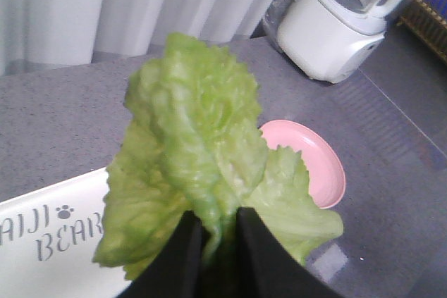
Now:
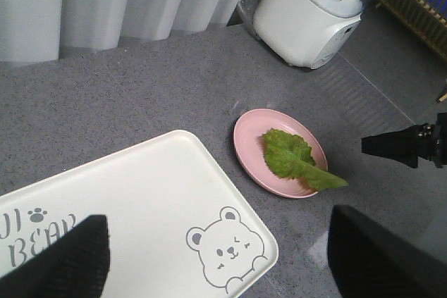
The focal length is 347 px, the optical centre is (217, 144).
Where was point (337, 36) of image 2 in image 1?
[359, 52]
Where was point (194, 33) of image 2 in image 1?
[219, 43]
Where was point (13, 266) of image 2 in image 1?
[40, 261]
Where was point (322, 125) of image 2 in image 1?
[340, 139]
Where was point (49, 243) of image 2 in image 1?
[76, 240]
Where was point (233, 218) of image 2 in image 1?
hidden
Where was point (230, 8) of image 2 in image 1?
[255, 20]
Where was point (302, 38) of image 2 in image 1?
[324, 53]
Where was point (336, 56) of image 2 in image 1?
[356, 71]
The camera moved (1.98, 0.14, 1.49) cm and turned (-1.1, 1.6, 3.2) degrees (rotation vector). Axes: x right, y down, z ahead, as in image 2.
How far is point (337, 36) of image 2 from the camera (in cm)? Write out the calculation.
Match in image 1: (359, 52)
Lens distortion: small
Corrected for the turn = (359, 52) rotated by (1.1, -1.6, -3.2) degrees = (343, 38)
Parallax in x = 343 - 337 = 6 px, too small to triangulate
Depth ~ 79.3 cm
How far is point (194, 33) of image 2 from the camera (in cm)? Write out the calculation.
Match in image 1: (219, 43)
Lens distortion: small
Corrected for the turn = (219, 43) rotated by (1.1, -1.6, -3.2) degrees = (203, 36)
Parallax in x = 203 - 194 = 9 px, too small to triangulate
Depth ~ 81.1 cm
